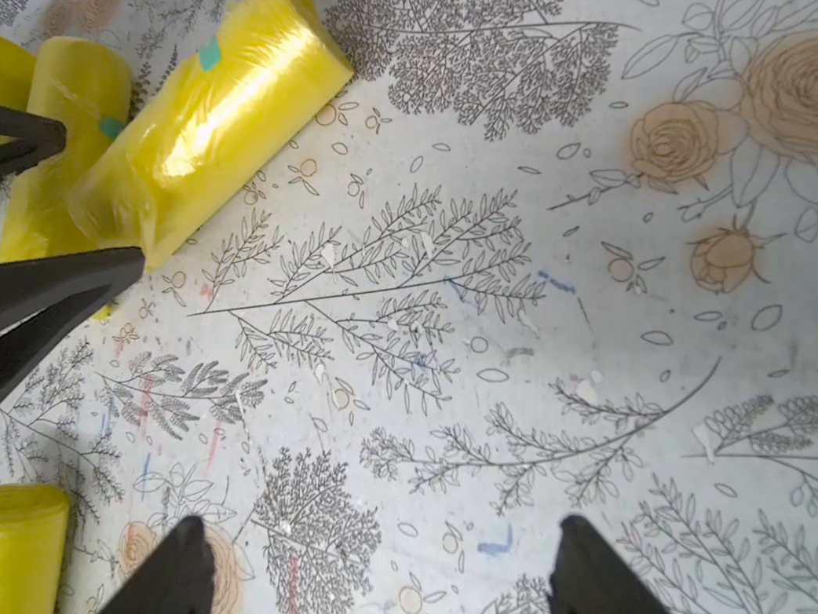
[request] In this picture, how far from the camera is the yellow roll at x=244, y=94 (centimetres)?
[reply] 21 centimetres.
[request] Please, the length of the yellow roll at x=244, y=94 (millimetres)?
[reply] 131 millimetres.
